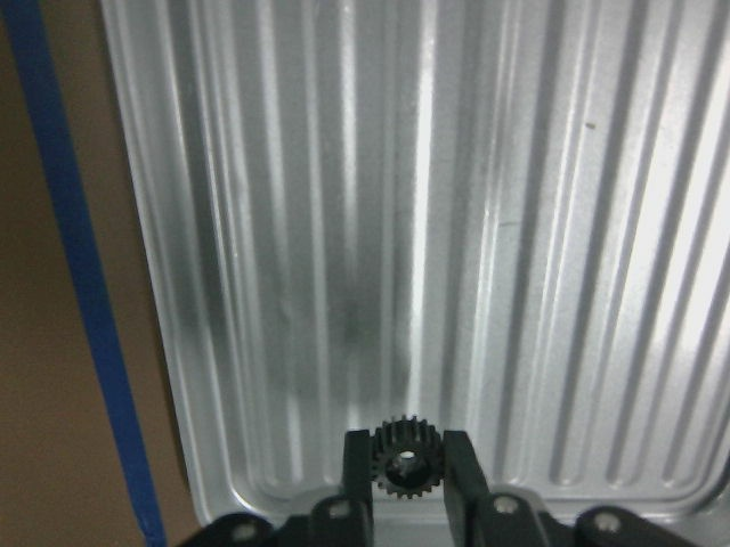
- Determine the distance from the ribbed metal tray seen at column 343, row 228 to the point at column 116, row 228. It may not be in the frame, in which case answer 'none'.
- Approx. 65 millimeters.
- Quick one: depth of the point at column 391, row 184?
- Approx. 146 millimeters.
